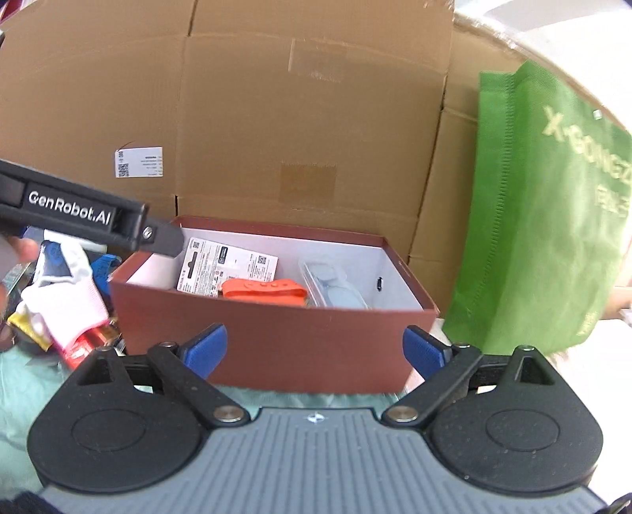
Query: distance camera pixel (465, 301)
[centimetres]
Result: Around 32.8 cm
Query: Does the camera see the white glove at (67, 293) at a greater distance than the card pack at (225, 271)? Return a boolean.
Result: False
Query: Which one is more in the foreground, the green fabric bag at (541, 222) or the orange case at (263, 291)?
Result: The green fabric bag
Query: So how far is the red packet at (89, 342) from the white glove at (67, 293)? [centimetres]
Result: Around 5.8 cm
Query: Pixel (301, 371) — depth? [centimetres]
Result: Around 24.9 cm
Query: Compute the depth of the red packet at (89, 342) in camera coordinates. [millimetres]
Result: Around 212 mm
